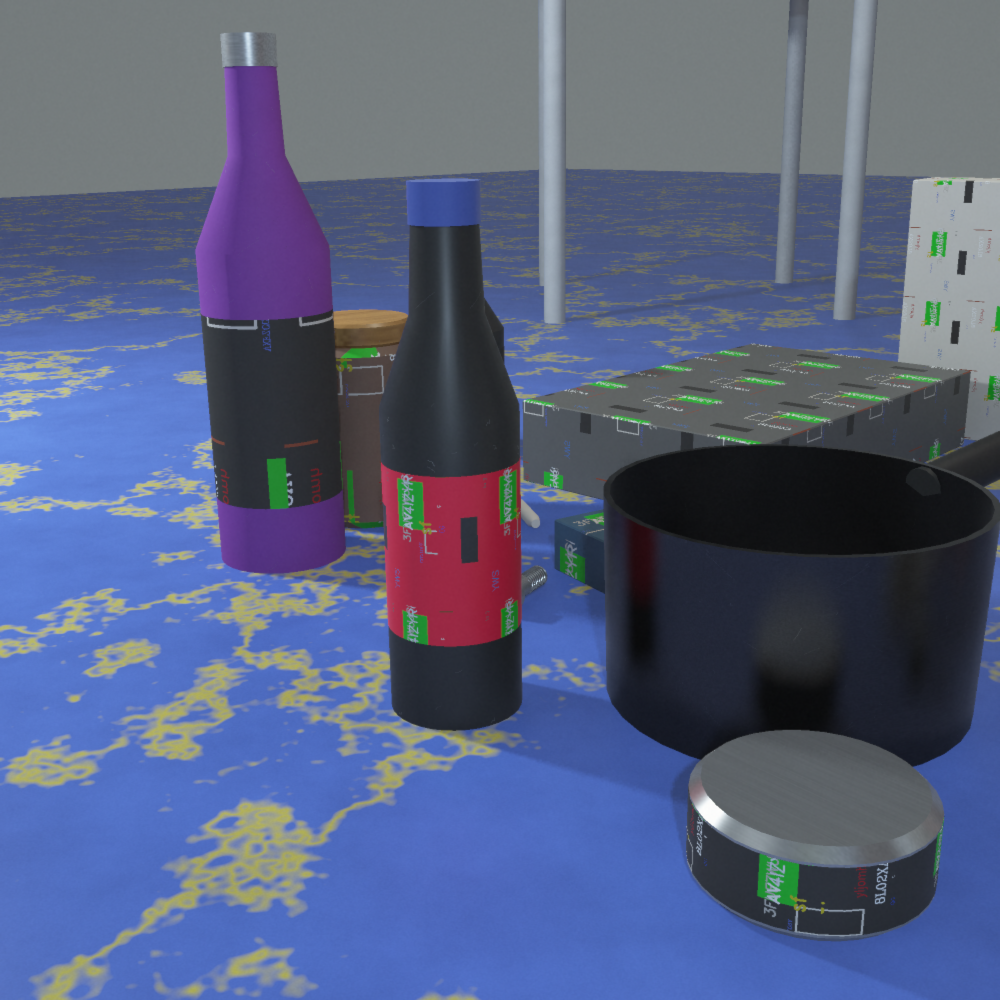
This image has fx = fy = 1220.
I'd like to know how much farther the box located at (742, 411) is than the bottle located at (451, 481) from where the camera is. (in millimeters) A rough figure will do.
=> 342 mm.
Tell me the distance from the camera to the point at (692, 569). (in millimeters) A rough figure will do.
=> 483 mm.
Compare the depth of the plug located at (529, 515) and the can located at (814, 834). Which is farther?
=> The plug.
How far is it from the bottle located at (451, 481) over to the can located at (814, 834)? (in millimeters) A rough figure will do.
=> 199 mm.
